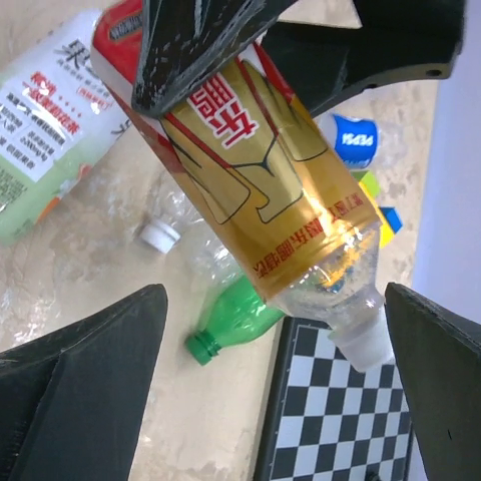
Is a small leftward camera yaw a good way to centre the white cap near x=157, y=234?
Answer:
yes
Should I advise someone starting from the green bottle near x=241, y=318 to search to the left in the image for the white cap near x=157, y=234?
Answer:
yes
